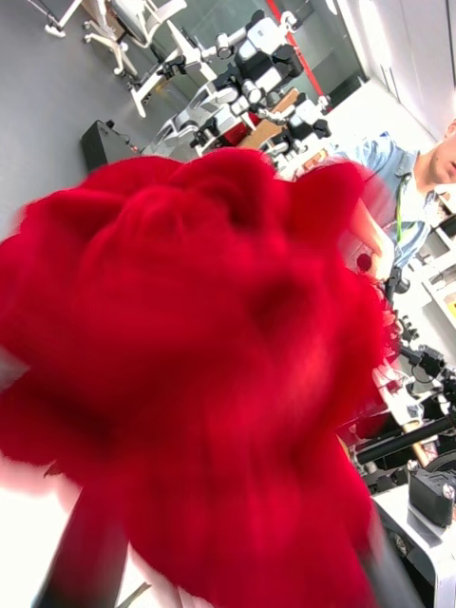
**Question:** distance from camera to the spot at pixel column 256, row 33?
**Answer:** 218.4cm

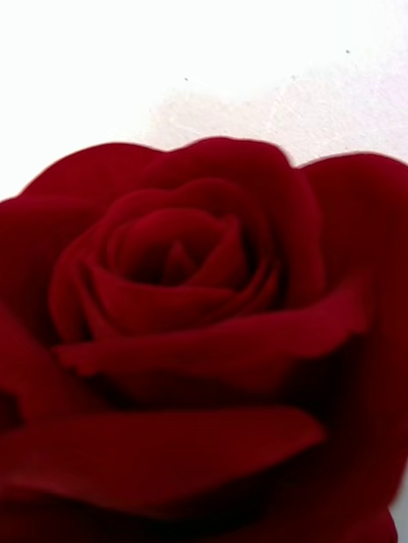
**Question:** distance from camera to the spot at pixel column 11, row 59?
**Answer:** 8.1cm

